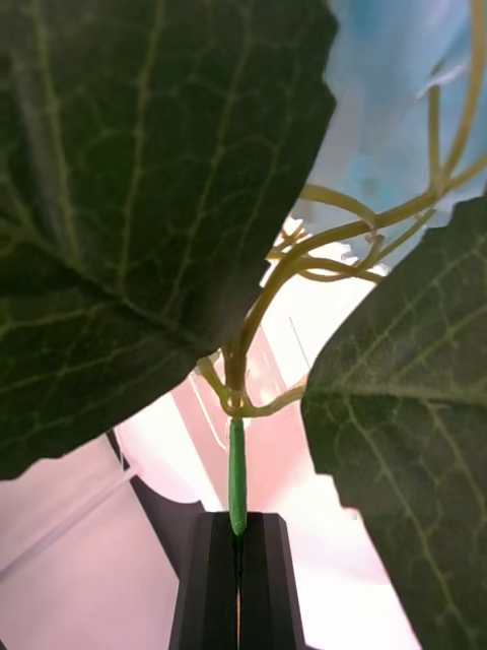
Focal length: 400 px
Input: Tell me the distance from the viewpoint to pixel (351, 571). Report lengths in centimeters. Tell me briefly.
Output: Measured from the camera, pixel (351, 571) is 36.2cm away.
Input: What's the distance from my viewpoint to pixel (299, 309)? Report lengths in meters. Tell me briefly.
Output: Along the camera's viewing axis, pixel (299, 309) is 0.289m out.
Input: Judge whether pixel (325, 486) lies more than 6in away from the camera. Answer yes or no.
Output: yes
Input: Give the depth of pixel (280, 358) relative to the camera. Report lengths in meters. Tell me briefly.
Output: The distance from the camera to pixel (280, 358) is 0.308m.
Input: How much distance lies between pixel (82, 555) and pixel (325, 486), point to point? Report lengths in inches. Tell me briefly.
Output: Between pixel (82, 555) and pixel (325, 486), the distance is 25.8in.
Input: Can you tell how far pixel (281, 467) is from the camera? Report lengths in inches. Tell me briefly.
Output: In this image, the depth of pixel (281, 467) is roughly 11.7in.
